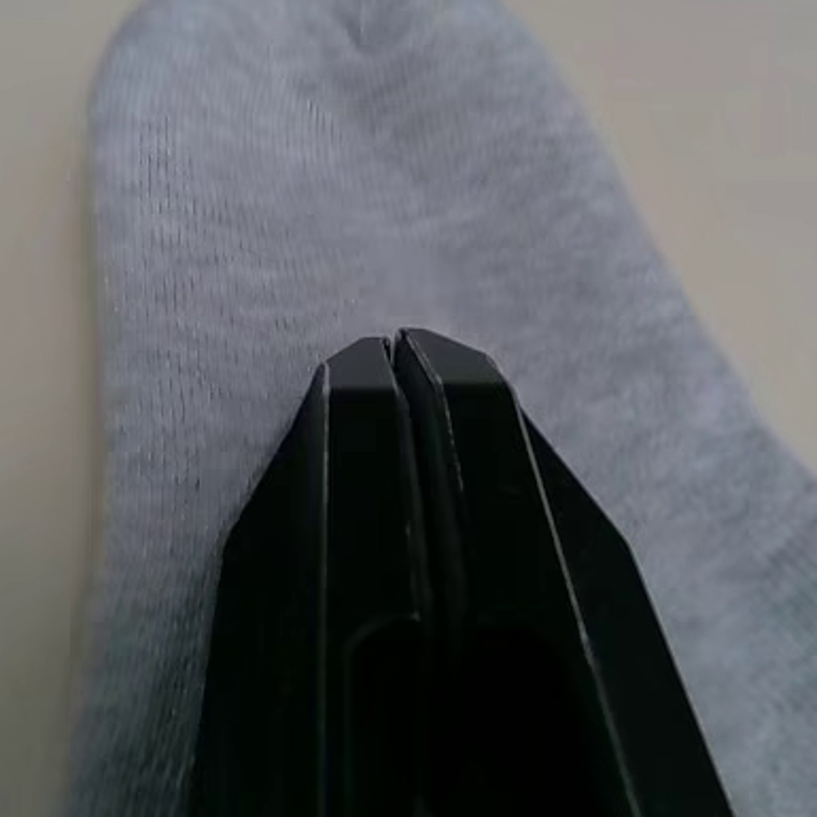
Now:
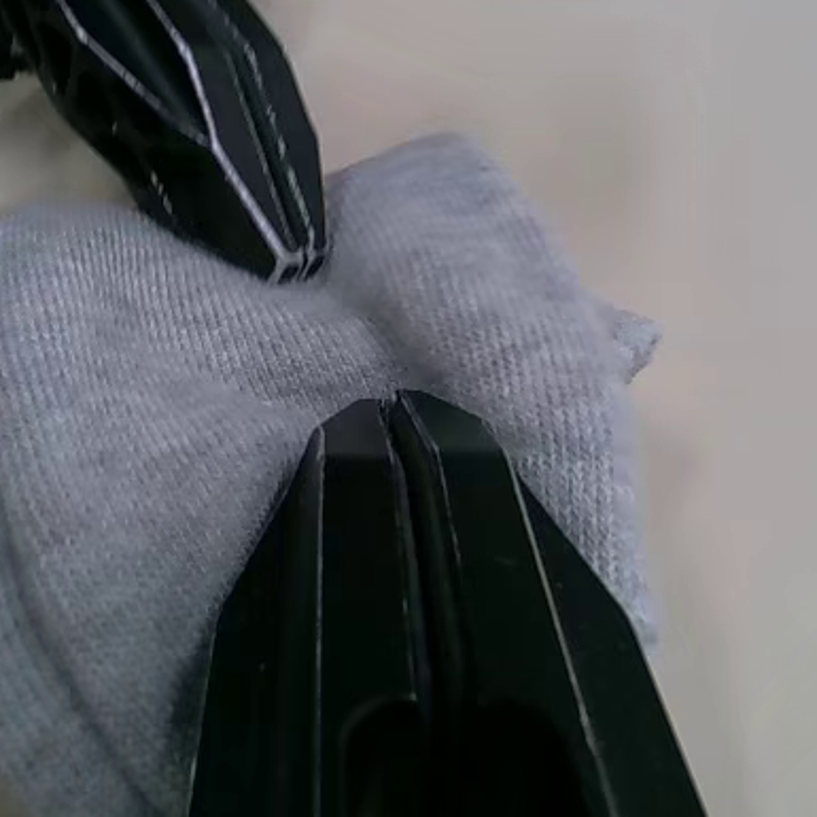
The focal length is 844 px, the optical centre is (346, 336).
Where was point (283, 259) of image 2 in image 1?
moved
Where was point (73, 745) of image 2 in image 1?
moved
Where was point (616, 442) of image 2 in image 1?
moved
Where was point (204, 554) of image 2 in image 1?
moved
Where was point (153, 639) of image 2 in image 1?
moved
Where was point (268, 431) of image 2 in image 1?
moved
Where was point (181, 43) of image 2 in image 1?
moved
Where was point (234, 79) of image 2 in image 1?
moved
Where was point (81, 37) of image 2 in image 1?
moved
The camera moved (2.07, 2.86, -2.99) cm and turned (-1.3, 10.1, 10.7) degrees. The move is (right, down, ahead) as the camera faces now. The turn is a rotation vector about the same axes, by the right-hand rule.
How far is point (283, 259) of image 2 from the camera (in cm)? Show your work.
Same point in image 1: it moved, so can't triangulate
Depth ≈ 10.7 cm
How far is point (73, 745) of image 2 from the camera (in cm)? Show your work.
Same point in image 1: it moved, so can't triangulate
Depth ≈ 7.4 cm
